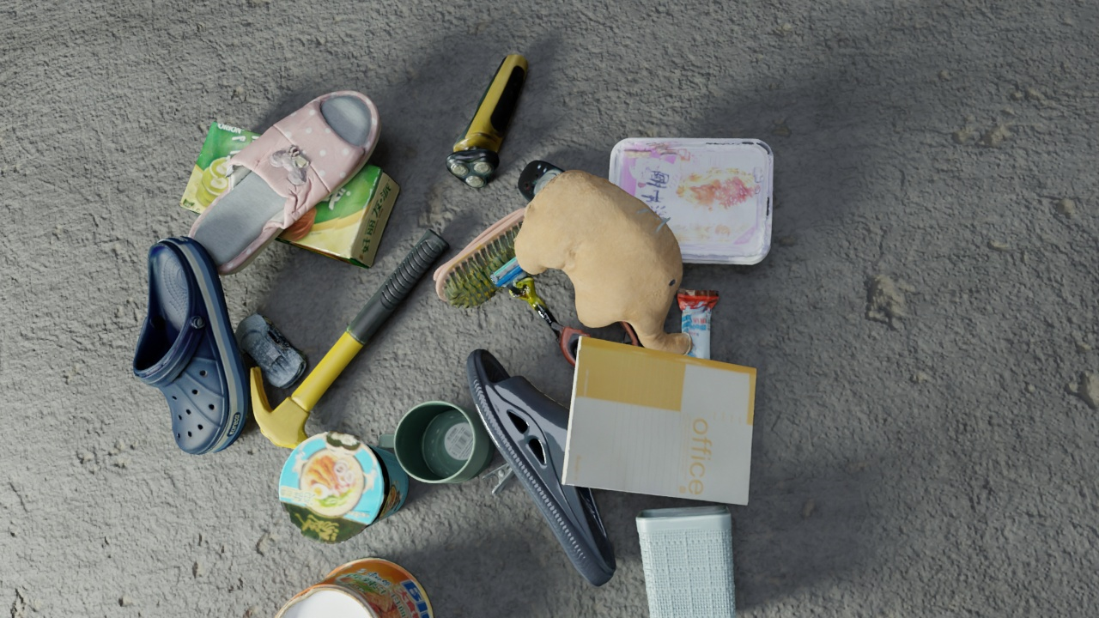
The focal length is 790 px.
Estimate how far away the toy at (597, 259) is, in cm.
79.8
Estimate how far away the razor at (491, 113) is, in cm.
92.7
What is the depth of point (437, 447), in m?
0.79
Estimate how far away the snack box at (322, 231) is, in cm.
94.7
